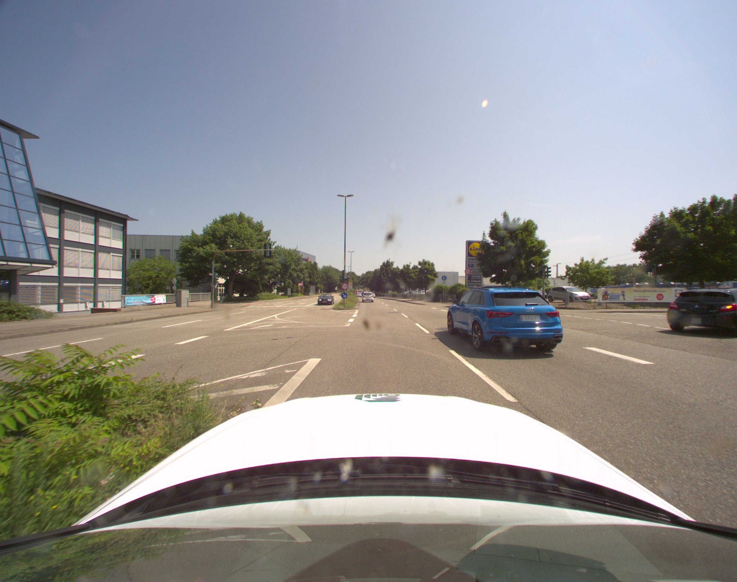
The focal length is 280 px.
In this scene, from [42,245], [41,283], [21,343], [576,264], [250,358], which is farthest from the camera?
[576,264]

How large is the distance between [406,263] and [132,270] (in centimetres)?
4983

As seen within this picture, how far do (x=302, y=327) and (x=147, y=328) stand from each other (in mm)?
7043

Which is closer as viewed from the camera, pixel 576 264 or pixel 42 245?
pixel 42 245

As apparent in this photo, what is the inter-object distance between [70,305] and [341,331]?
1313 inches

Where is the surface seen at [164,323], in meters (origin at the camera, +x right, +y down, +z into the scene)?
(-10.97, 1.76, 14.43)

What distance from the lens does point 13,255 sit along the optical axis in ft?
63.8

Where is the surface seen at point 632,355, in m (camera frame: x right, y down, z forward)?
(5.70, 1.44, 6.08)

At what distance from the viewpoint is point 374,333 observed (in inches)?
384

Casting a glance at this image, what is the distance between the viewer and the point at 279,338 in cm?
926

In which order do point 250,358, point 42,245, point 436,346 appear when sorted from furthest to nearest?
1. point 42,245
2. point 436,346
3. point 250,358

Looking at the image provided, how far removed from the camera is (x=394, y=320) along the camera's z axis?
14.2m

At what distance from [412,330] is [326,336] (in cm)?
319

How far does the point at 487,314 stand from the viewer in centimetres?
632

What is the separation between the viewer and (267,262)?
48.2 meters

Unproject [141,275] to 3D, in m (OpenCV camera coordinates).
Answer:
(-40.14, -2.41, 47.63)

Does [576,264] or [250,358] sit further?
[576,264]

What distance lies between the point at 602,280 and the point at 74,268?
64.2m

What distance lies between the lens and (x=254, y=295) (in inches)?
2263

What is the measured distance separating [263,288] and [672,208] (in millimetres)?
63913

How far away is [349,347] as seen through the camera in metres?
7.45

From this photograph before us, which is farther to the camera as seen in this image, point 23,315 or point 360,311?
point 360,311

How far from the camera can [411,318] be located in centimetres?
1494
